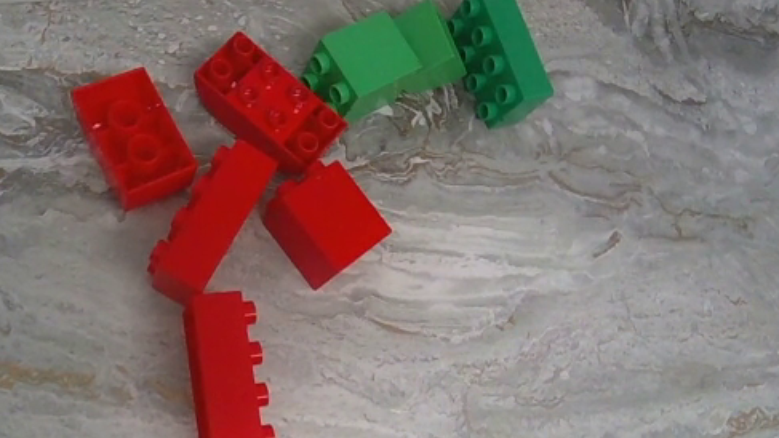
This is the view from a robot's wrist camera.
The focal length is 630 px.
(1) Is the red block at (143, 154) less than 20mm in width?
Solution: No.
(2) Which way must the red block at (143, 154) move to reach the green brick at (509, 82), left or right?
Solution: Right.
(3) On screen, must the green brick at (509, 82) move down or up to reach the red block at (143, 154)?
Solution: Down.
